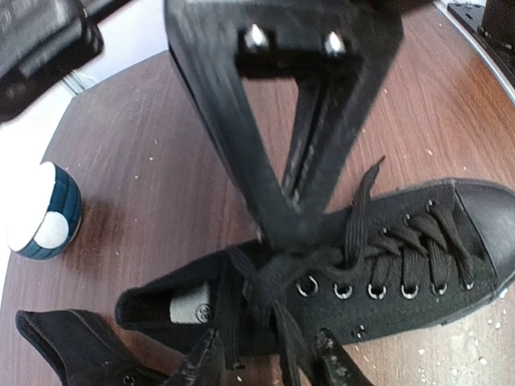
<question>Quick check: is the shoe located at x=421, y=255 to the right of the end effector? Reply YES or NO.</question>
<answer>YES</answer>
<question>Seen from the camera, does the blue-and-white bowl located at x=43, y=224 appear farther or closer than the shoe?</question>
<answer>farther</answer>
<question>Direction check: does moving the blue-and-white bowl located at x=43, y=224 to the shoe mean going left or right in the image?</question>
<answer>right</answer>
